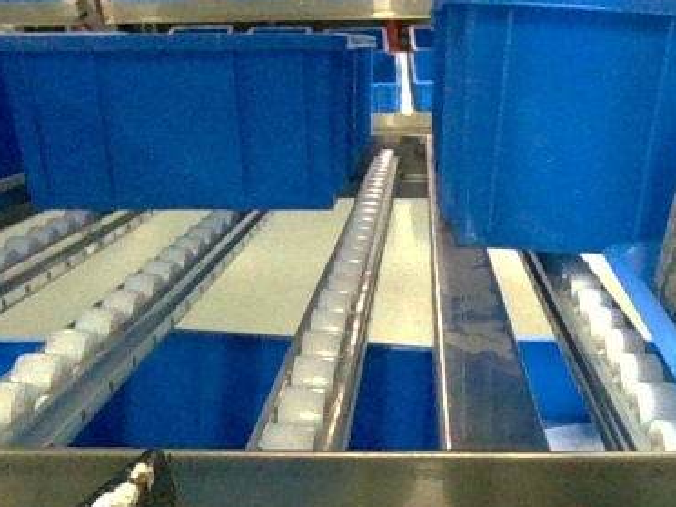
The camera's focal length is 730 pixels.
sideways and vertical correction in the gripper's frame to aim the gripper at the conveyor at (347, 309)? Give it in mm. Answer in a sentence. The gripper should go 53 millimeters to the left and 172 millimeters down.
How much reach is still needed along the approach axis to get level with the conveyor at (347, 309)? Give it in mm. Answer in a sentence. Projected onto the approach axis, the distance from the fingertips to the conveyor at (347, 309) comes to 328 millimeters.
